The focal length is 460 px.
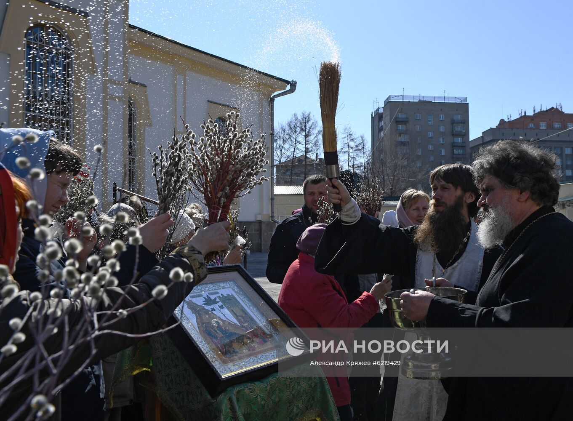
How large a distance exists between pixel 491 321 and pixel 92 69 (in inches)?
369

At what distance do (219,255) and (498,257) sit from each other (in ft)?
4.90

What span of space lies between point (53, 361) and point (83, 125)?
8.45 m

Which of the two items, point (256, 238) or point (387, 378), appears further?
point (256, 238)

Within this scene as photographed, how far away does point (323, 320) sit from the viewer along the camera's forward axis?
2.78 m

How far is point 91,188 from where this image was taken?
1494 millimetres

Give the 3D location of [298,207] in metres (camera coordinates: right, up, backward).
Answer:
(0.77, 0.20, -28.86)

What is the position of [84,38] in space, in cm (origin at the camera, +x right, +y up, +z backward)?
(-408, 348, -923)

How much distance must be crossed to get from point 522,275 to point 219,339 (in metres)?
1.34

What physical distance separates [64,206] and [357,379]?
2.68m

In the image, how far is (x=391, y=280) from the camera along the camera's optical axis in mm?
3021

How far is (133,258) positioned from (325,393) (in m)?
1.11

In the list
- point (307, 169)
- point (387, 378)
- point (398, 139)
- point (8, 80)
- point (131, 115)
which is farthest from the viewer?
point (398, 139)

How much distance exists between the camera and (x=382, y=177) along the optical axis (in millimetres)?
31266

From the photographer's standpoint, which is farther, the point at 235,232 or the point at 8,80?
the point at 8,80

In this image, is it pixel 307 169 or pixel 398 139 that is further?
pixel 398 139

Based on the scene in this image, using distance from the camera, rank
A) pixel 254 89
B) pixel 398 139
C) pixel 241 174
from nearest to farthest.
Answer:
pixel 241 174 < pixel 254 89 < pixel 398 139

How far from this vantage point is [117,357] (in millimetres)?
2312

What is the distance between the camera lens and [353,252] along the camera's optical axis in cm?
280

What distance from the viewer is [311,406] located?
2.17 meters

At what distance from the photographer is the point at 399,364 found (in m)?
3.09

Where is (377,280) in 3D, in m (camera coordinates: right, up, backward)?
(0.84, -0.65, -4.23)

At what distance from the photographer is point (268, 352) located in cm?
212
